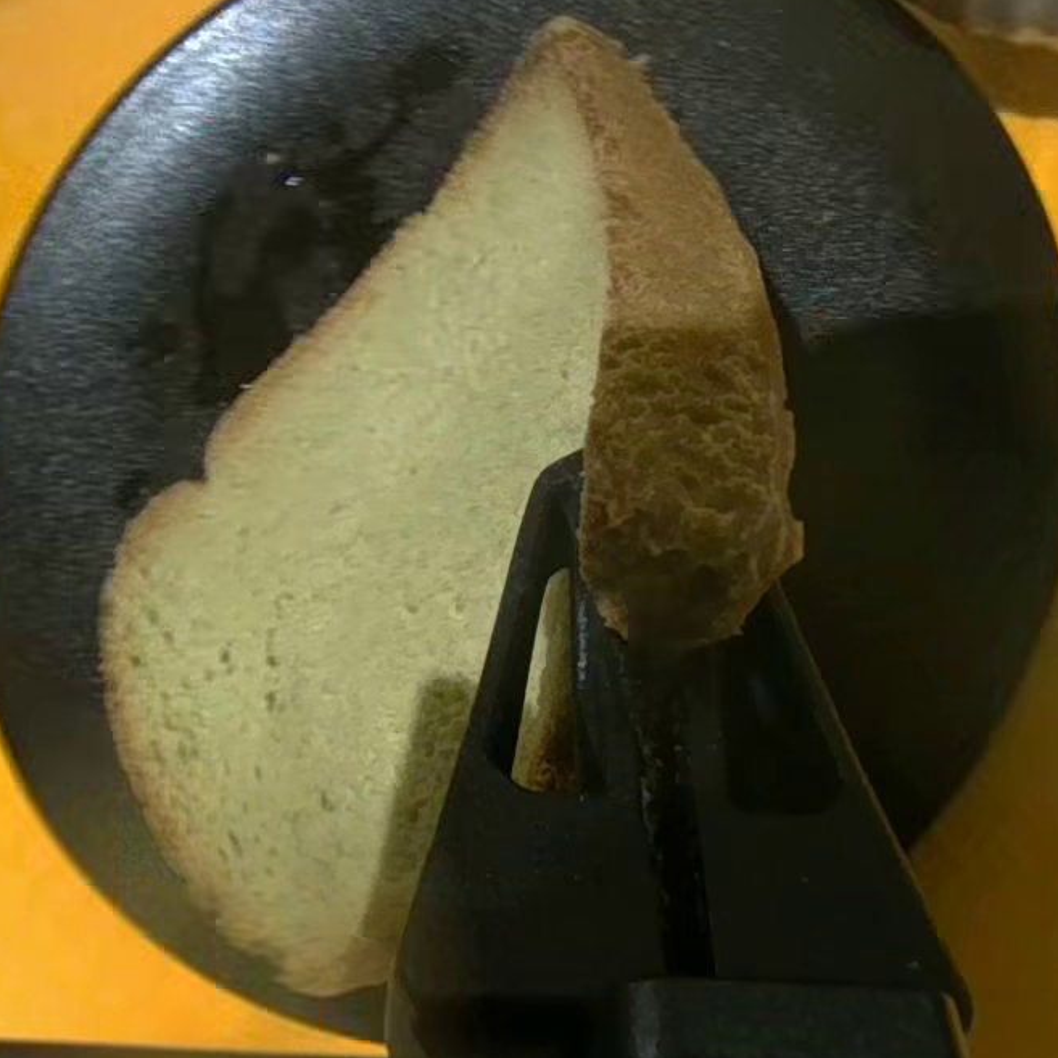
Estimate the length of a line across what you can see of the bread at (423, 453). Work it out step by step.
Physical span ≈ 13.6 cm
Edges: (186, 878), (636, 73)
Span in pixels = √((636 - 186)² + (878 - 73)²) = 922 px
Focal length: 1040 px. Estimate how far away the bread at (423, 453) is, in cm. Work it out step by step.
Depth = focal length · physical span / span in pixels = 1040 · 13.6 / 922 = 15.3 cm
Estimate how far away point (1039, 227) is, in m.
0.152
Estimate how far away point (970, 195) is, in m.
0.156
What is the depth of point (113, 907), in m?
0.179
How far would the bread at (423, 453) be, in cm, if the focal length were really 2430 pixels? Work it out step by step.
Depth = focal length · physical span / span in pixels = 2430 · 13.6 / 922 = 35.8 cm
